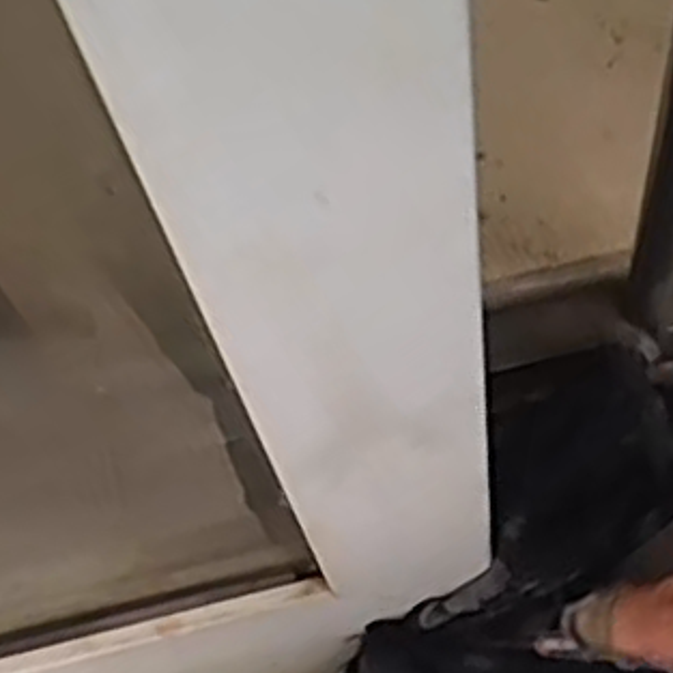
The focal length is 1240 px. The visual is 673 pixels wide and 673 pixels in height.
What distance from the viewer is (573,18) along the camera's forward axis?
57.1cm

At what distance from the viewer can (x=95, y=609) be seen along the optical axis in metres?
0.368

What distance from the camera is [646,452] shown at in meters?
0.400

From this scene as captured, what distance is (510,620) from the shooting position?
0.387 m

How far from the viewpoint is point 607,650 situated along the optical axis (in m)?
0.326

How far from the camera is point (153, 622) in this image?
14.27 inches
